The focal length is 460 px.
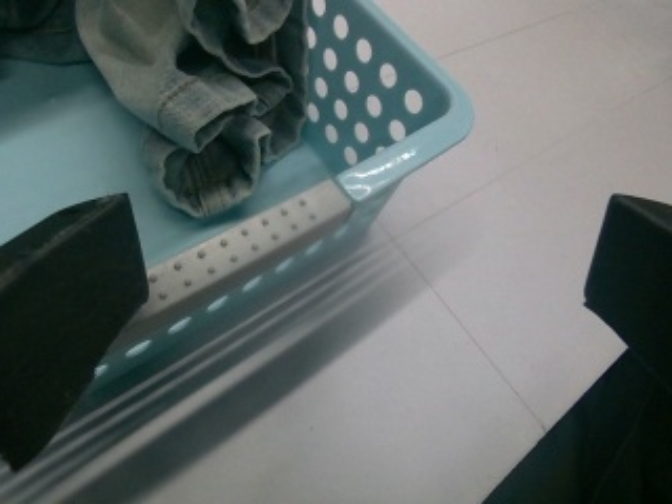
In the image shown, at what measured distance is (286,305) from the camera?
0.638ft

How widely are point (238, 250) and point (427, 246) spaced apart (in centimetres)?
13.6

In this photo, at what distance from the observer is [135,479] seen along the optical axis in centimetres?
15.3

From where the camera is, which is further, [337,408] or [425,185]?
[425,185]

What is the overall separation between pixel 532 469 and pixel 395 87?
0.161 metres

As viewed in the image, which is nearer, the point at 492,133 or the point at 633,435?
the point at 633,435

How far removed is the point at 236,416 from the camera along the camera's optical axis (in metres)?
0.169

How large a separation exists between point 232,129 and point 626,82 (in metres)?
0.309

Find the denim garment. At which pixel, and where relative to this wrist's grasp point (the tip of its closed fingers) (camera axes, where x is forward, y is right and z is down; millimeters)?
[213, 127], offset (70, -52, -44)

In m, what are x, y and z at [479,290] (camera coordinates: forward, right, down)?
(0.220, 0.069, 0.019)

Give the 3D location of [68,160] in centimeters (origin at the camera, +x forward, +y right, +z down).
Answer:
(19.9, -11.9, -4.0)

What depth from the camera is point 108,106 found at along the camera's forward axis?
21.9 centimetres

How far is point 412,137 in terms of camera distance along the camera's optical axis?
142mm

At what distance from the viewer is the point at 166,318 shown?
0.102 meters

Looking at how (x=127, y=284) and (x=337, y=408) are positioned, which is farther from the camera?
(x=337, y=408)

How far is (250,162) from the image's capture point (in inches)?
7.68

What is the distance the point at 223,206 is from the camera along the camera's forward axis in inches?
7.76

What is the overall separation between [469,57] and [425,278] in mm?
177
